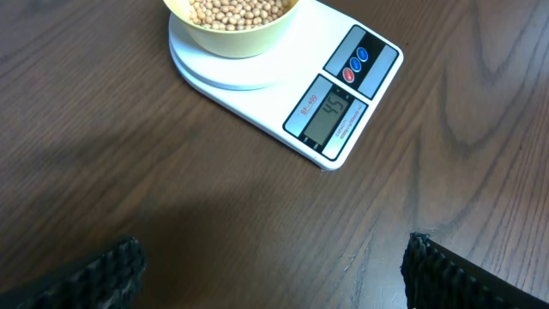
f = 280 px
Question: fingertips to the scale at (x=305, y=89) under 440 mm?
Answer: Yes

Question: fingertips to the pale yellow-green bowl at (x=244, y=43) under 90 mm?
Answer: No

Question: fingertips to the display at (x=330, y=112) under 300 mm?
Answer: Yes

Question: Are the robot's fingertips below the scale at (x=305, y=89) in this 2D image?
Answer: Yes

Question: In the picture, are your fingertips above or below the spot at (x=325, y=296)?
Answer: Above

